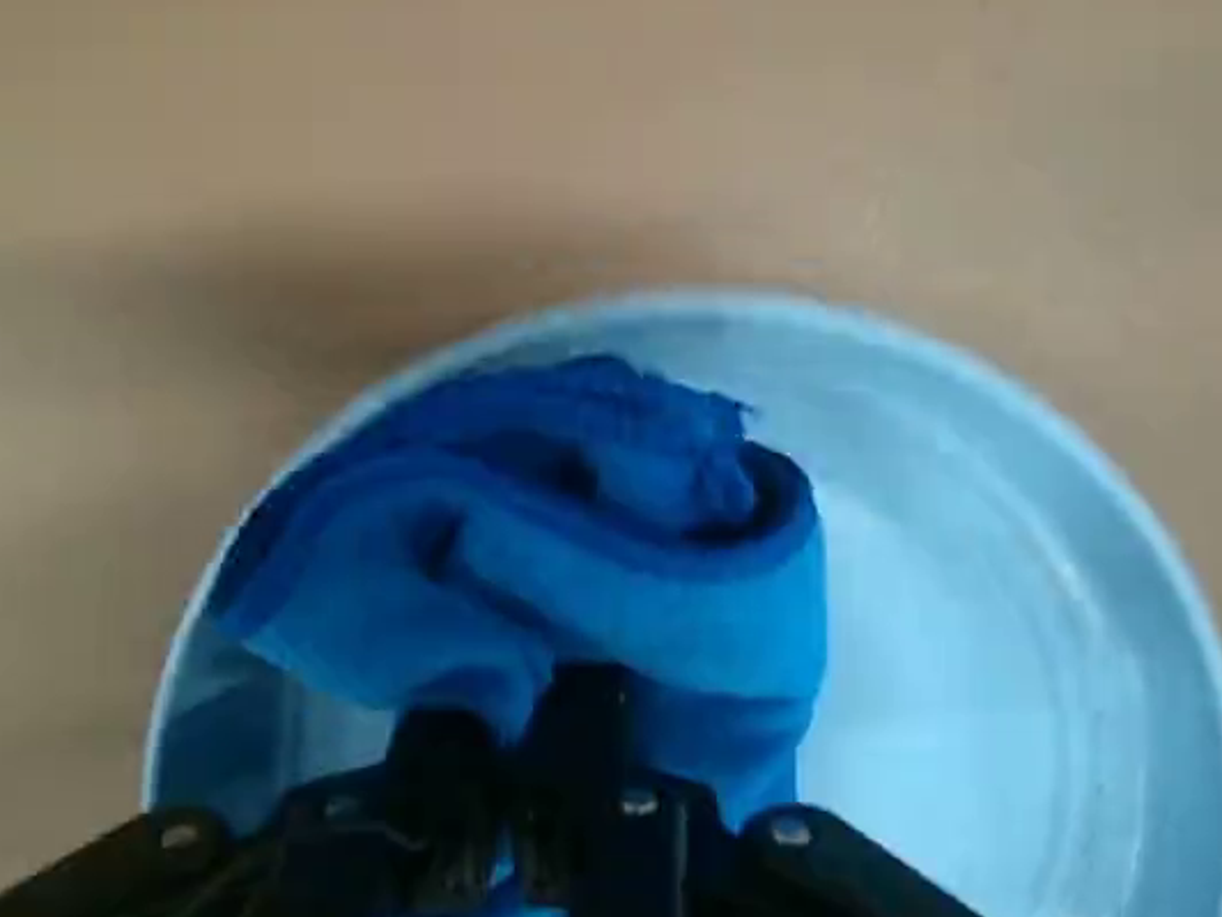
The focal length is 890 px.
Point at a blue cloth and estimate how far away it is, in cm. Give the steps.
Location: (520, 520)
Edges: (493, 725), (613, 358)
Apparent size = √((613 - 493)² + (725 - 358)²) = 386 px
Physical size ≈ 6.3 cm
Depth = focal length × physical size / apparent size = 890 × 6.3 / 386 = 14.5 cm
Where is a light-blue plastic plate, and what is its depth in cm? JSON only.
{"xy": [1025, 727], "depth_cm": 17.3}
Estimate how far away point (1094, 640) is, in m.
0.17
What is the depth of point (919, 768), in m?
0.18
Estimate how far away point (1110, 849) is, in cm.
17.1
